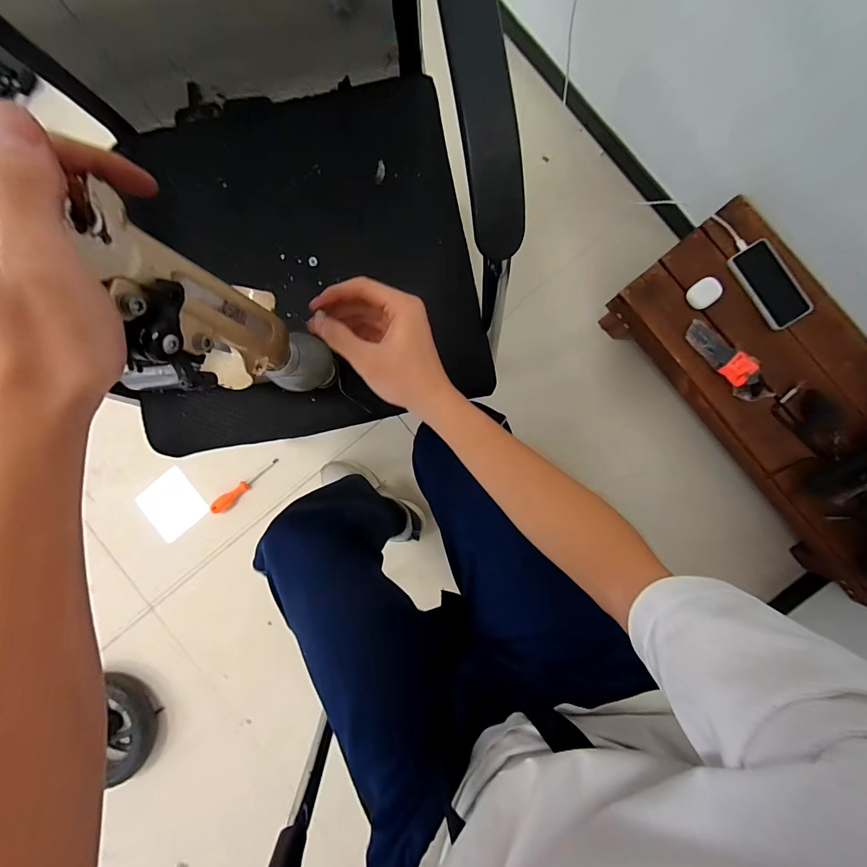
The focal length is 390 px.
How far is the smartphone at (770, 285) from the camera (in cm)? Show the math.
Edges: (746, 246), (797, 322)
True size across the line of sight ≈ 17.1 cm
Size in pixels = √((797 - 746)² + (322 - 246)²) = 92 px
Depth = focal length × true size / size in pixels = 390 × 17.1 / 92 = 72.5 cm
